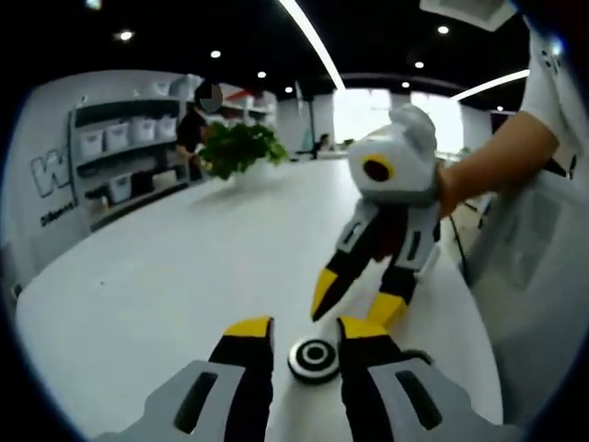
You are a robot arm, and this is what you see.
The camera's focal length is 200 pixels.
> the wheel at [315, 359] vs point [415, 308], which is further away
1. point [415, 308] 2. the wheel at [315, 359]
1. point [415, 308]
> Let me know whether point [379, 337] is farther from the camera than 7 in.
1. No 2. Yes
1. No
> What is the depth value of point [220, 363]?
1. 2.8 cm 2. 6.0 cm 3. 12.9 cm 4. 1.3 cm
2. 6.0 cm
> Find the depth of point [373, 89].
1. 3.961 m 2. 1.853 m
1. 3.961 m
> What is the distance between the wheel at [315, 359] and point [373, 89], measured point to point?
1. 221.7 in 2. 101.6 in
1. 221.7 in
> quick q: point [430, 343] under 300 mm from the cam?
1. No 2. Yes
2. Yes
